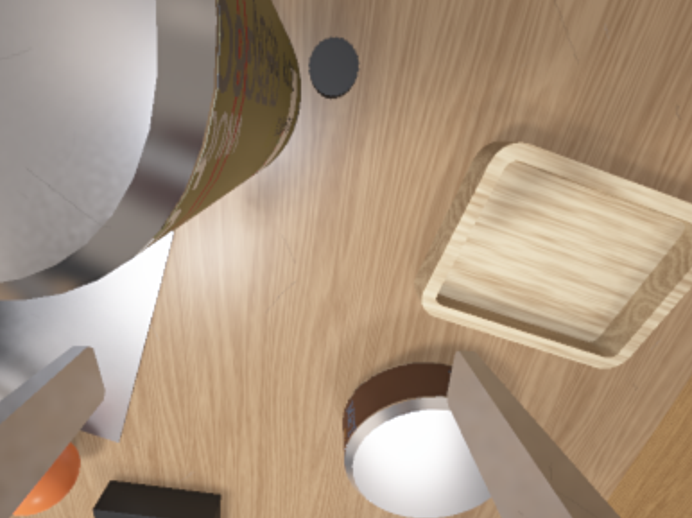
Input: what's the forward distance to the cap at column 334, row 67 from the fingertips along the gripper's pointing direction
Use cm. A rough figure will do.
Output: 6 cm
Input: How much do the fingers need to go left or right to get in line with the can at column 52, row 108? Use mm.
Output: 14 mm to the left
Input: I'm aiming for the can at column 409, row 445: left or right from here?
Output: right
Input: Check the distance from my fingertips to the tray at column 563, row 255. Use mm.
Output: 145 mm
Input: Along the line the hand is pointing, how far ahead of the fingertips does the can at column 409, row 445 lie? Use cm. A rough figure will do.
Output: 5 cm
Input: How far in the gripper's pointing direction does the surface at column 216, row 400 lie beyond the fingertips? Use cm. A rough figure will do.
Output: 9 cm
